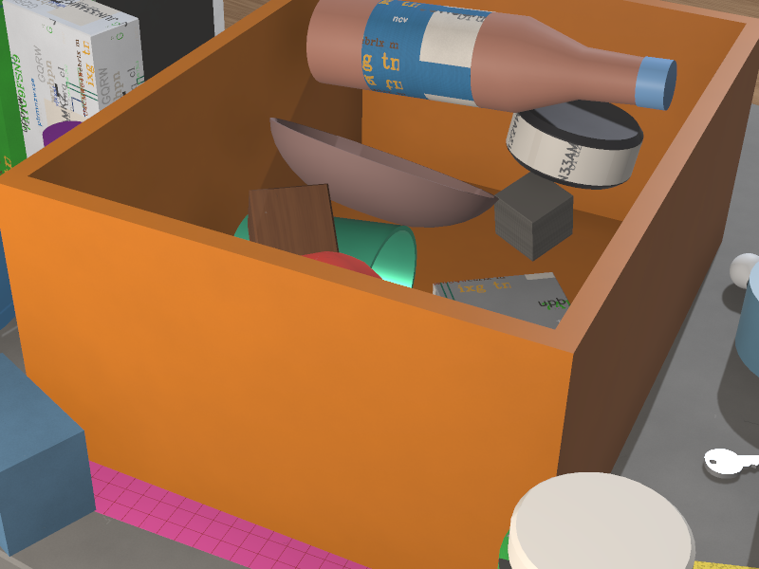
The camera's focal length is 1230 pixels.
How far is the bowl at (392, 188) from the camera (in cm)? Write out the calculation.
Real span ≈ 12.5 cm
Endpoints: (277, 147), (473, 218)
Span in pixels = √((473 - 277)² + (218 - 147)²) = 208 px
Distance from the camera = focal length · real span / span in pixels = 1230 · 12.5 / 208 = 73.9 cm
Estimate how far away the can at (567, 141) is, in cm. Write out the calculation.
Real span ≈ 8.4 cm
Endpoints: (507, 134), (638, 151)
Span in pixels = √((638 - 507)² + (151 - 134)²) = 132 px
Distance from the camera = focal length · real span / span in pixels = 1230 · 8.4 / 132 = 78.3 cm
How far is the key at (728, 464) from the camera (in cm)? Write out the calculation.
Real span ≈ 2.5 cm
Endpoints: (704, 460), (747, 468)
Span in pixels = √((747 - 704)² + (468 - 460)²) = 44 px
Distance from the camera = focal length · real span / span in pixels = 1230 · 2.5 / 44 = 69.9 cm
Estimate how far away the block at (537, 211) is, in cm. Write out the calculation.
Real span ≈ 5.3 cm
Endpoints: (501, 237), (566, 191)
Span in pixels = √((566 - 501)² + (237 - 191)²) = 80 px
Distance from the camera = focal length · real span / span in pixels = 1230 · 5.3 / 80 = 81.5 cm
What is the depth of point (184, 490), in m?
0.66
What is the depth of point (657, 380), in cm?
75.8
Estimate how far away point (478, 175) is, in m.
0.94
